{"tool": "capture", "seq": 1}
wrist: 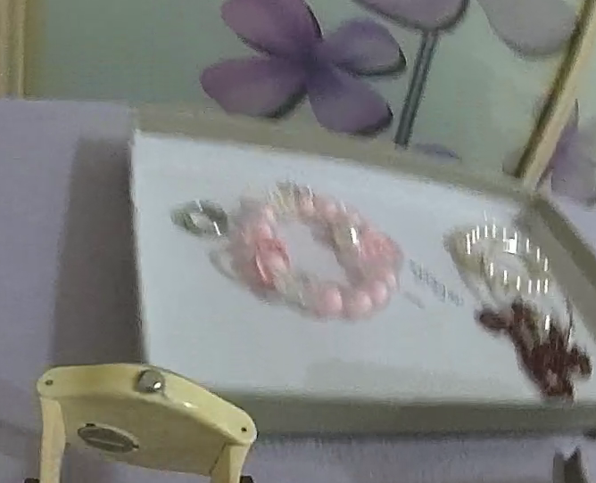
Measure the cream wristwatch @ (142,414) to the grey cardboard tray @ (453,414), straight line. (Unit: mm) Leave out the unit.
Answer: 122
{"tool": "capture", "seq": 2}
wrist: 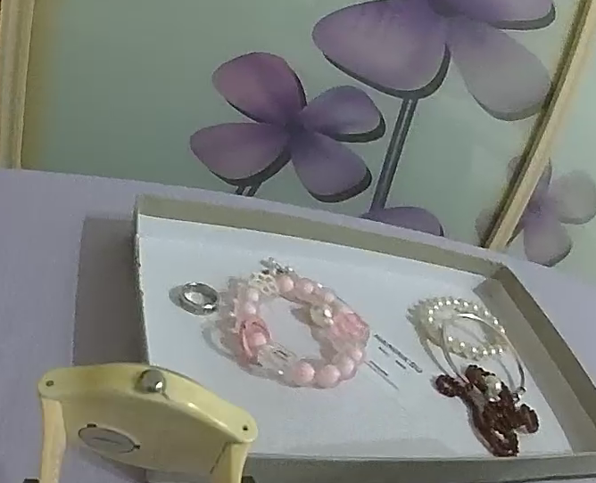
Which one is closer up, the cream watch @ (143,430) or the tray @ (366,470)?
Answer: cream watch
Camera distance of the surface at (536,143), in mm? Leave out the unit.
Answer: 888
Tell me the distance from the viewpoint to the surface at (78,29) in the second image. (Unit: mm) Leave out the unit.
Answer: 614
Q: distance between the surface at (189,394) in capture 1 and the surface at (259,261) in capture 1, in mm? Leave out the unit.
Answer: 128
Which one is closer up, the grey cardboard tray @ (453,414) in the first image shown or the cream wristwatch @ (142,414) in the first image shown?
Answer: cream wristwatch
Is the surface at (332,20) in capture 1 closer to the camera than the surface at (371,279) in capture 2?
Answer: no
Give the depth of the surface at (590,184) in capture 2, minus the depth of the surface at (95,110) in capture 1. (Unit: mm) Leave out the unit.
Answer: 688
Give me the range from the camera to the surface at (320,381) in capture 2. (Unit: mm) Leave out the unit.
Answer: 265
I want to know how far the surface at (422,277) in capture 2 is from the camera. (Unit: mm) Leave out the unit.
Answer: 409
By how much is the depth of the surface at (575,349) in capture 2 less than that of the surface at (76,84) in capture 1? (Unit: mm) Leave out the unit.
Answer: 221
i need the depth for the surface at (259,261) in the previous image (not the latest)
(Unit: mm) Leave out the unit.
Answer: 231
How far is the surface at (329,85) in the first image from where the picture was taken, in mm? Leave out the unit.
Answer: 747
